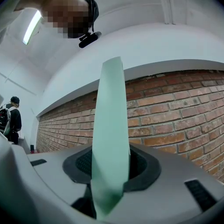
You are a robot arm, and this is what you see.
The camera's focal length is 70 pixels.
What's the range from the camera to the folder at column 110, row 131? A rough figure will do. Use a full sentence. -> The estimated depth of the folder at column 110, row 131 from the camera is 9 centimeters.
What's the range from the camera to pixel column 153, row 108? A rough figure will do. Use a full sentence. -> The estimated depth of pixel column 153, row 108 from the camera is 34 centimeters.
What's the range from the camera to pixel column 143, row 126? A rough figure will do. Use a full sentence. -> The estimated depth of pixel column 143, row 126 from the camera is 34 centimeters.
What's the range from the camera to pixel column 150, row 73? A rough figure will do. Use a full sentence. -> The estimated depth of pixel column 150, row 73 from the camera is 36 centimeters.
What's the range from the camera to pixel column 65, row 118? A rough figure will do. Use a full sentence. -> The estimated depth of pixel column 65, row 118 from the camera is 68 centimeters.
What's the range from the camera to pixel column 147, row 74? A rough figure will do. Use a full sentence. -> The estimated depth of pixel column 147, row 74 from the camera is 37 centimeters.
